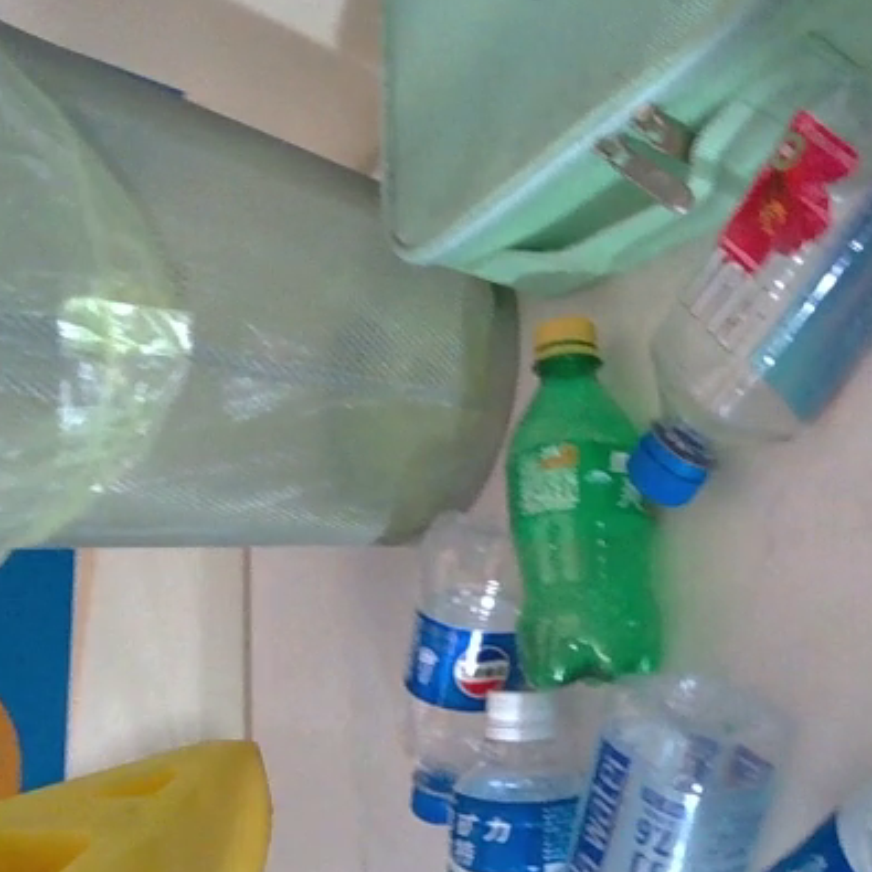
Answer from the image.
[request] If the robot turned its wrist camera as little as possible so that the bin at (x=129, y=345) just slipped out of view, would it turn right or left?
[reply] right
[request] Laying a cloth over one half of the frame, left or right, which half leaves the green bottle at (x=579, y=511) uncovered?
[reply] left
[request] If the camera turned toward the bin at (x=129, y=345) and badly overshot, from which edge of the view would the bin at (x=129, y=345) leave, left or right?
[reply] right
